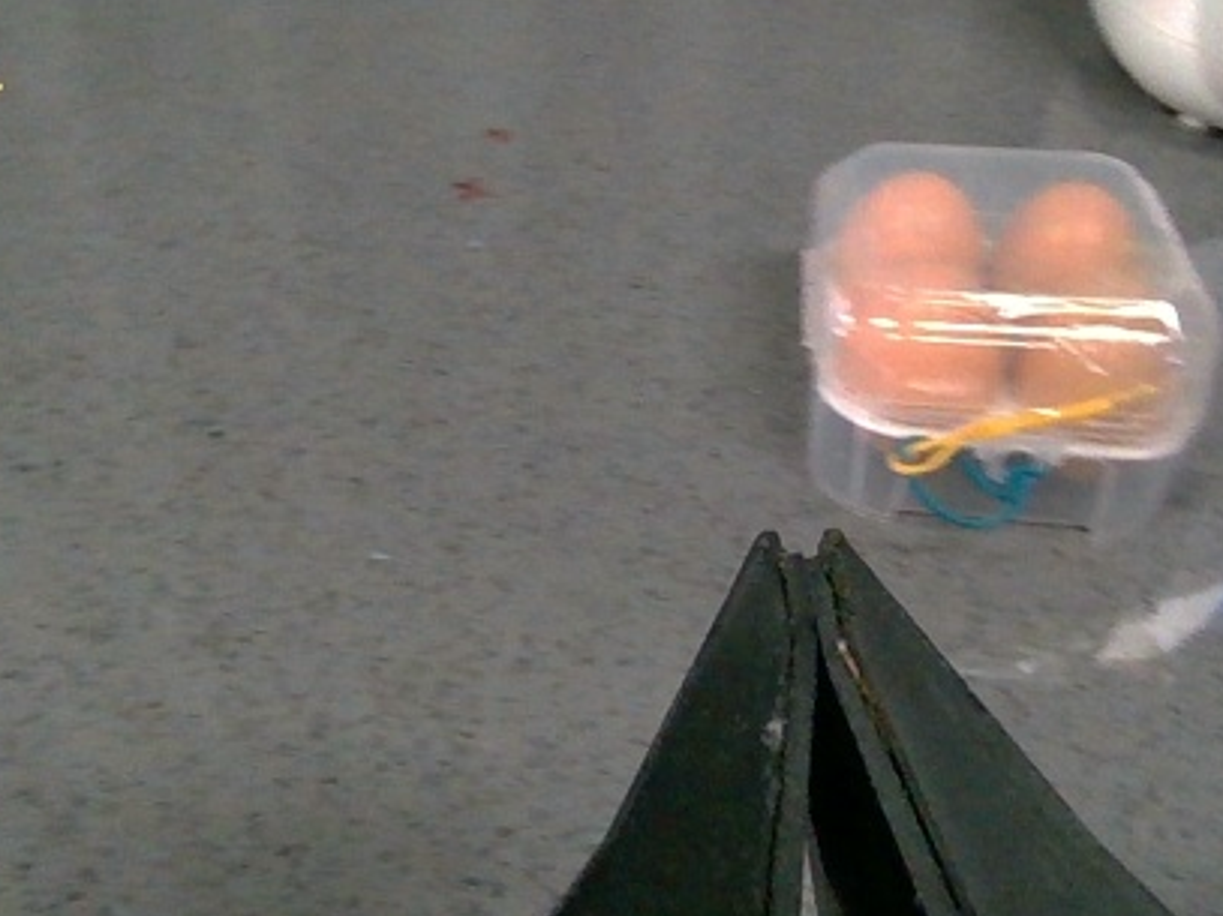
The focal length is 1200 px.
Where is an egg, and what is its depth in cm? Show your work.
Pixel: (911, 217)
Edges: (841, 227), (979, 224)
Size in the image = sqrt((979 - 841)**2 + (227 - 224)**2) = 138 px
Physical size ~ 3.9 cm
Distance from the camera = focal length * physical size / size in the image = 1200 * 3.9 / 138 = 33.9 cm
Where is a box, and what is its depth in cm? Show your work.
Pixel: (1008, 304)
Edges: (803, 328), (1214, 349)
Size in the image = sqrt((1214 - 803)**2 + (349 - 328)**2) = 412 px
Physical size ~ 9.9 cm
Distance from the camera = focal length * physical size / size in the image = 1200 * 9.9 / 412 = 28.8 cm
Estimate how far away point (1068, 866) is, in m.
0.064
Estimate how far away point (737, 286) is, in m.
0.398
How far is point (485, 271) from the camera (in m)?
0.400
